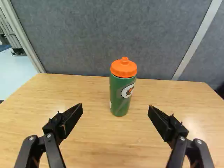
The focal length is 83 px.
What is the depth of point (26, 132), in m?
0.262
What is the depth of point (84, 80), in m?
0.477
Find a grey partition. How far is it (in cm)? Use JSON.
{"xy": [84, 38], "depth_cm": 40.3}
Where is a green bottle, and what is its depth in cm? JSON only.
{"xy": [120, 94], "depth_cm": 23.4}
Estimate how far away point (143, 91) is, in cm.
42.9
